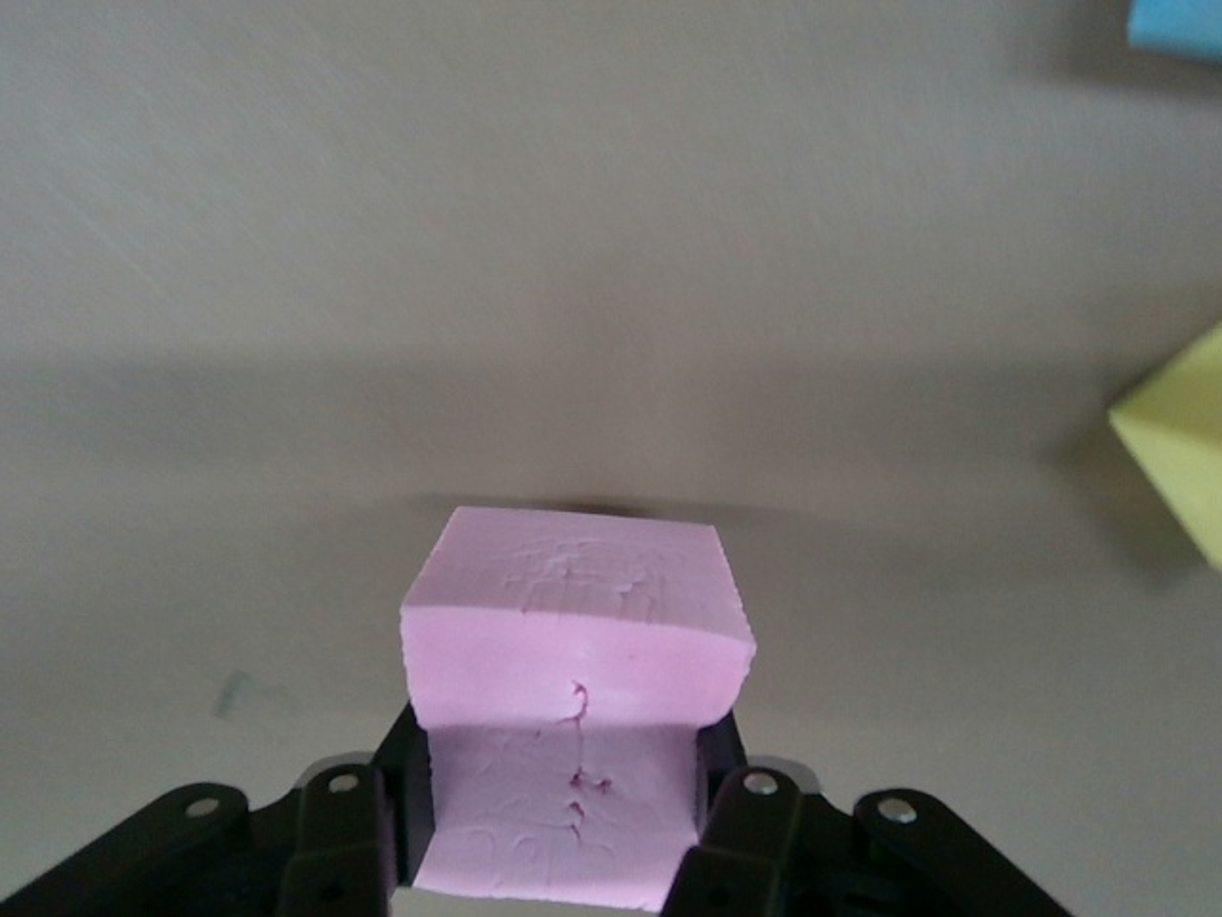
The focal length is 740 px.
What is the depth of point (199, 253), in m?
0.198
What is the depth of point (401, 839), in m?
0.122
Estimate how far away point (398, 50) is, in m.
0.185
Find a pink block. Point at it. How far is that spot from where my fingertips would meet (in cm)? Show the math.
Where the fingertips would meet: pixel (570, 746), depth ≈ 16.4 cm
Pink block: pixel (575, 640), depth ≈ 12.9 cm
Ahead = object depth − fingertip depth = 12.9 − 16.4 = -3.5 cm
Right of the fingertips ≈ 0.3 cm
Down from the fingertips ≈ -3.2 cm
Straight-line distance = √(ahead² + right² + down²) = √((-3.5)² + 0.3² + (-3.2)²) = 4.8 cm
